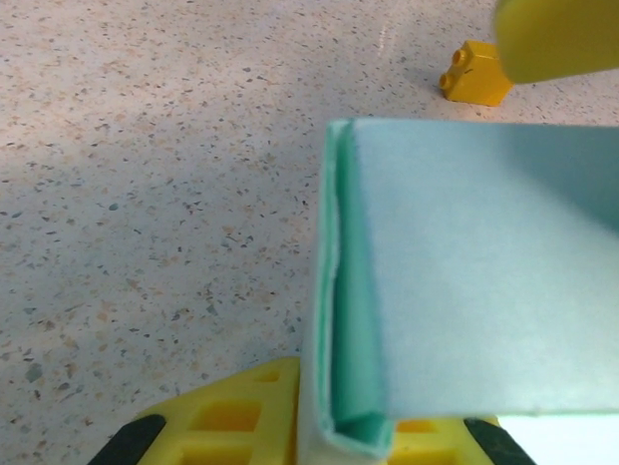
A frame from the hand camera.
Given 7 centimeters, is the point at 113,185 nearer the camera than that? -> no
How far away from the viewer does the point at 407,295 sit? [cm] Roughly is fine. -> 4 centimeters
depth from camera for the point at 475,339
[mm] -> 40 millimeters
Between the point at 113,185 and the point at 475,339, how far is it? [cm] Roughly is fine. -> 15 centimeters
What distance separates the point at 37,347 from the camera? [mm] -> 117 millimeters
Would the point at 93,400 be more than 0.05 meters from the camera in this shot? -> yes
